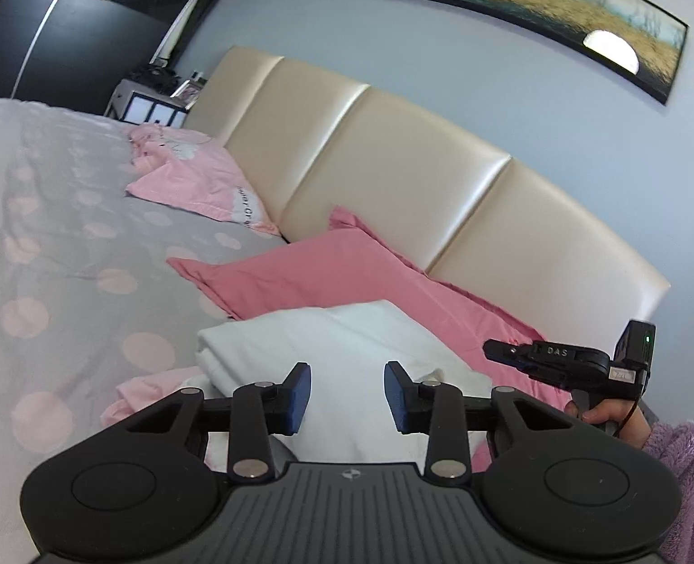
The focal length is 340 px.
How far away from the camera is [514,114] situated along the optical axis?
726 millimetres

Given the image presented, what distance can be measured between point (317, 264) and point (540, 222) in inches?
18.40

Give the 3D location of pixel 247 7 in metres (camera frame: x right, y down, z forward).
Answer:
(-0.574, -1.573, 1.389)

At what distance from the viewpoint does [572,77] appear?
0.629 meters

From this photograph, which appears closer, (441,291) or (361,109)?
(441,291)

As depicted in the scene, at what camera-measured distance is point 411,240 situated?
77.3cm

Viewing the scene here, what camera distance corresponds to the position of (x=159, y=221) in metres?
0.658

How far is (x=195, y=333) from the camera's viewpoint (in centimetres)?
45.5

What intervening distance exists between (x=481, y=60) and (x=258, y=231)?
82.6cm

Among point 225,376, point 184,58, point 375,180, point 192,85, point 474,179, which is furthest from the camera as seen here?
point 184,58

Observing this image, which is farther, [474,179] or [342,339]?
[474,179]

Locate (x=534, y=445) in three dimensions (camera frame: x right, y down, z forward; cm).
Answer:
(4.1, 3.6, 5.9)

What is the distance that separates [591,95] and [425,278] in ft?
2.241

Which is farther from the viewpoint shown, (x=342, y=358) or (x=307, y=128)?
(x=307, y=128)

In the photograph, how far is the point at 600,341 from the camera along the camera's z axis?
20.94 inches

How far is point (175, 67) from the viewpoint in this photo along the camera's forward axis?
173.2 cm

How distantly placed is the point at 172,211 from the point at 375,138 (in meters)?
0.546

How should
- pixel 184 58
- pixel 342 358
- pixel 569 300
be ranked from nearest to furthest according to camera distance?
pixel 342 358
pixel 569 300
pixel 184 58

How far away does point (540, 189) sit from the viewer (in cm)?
61.4

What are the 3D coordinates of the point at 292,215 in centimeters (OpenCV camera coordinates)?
(-16.0, -19.5, 97.1)

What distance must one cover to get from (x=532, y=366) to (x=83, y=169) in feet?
3.255

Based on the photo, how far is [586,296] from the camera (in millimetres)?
554

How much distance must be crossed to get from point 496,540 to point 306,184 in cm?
97.4
